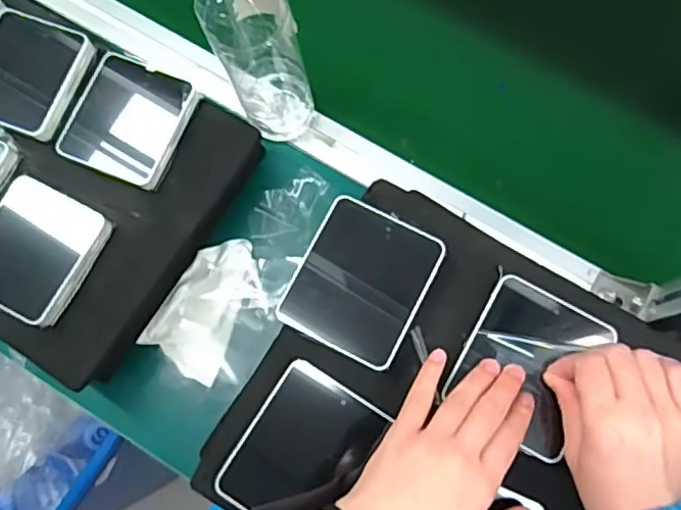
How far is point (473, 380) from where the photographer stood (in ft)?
1.248

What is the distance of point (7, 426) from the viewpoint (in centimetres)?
65.9

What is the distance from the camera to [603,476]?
33.2 centimetres

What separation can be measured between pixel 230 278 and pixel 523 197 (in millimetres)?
282

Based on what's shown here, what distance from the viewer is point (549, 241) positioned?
56.5 cm

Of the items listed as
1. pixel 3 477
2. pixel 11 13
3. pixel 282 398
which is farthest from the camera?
pixel 3 477

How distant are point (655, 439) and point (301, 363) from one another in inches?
8.55

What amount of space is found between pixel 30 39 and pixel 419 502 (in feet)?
1.612

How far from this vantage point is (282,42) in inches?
19.80

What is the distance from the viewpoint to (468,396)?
0.365m

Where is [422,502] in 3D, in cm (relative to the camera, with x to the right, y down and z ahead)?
(4.2, 12.8, 32.0)

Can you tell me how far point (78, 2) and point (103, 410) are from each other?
0.539 metres

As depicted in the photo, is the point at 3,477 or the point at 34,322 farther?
the point at 3,477

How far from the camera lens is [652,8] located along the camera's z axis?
1.085 m

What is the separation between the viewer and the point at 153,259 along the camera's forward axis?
0.508 metres

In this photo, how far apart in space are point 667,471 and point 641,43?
41.13 inches

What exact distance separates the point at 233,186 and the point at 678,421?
0.388 metres

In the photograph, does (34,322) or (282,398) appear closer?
(282,398)

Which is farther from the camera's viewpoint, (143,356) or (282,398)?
(143,356)

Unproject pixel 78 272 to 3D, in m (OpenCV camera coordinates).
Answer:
(-0.207, 0.014, 0.502)

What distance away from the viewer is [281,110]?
591mm

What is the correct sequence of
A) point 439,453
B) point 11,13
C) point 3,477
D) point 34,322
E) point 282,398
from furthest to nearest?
1. point 3,477
2. point 11,13
3. point 34,322
4. point 282,398
5. point 439,453

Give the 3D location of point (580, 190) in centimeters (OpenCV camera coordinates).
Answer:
(22.5, -6.1, 57.1)
